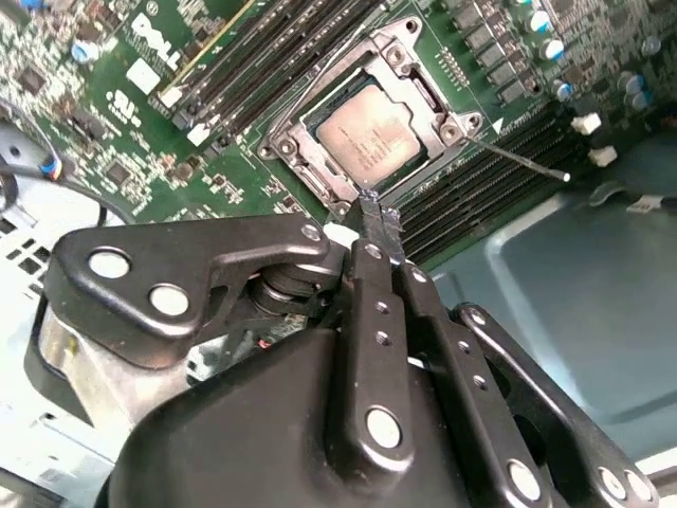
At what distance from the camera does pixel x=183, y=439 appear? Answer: 5.4 cm
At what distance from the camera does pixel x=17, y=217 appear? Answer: 26.4 cm
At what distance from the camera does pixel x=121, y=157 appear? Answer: 23.0 cm
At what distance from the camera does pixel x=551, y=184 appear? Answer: 22.9 cm
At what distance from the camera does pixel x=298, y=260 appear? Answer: 10.6 cm
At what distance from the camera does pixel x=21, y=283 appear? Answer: 24.4 cm
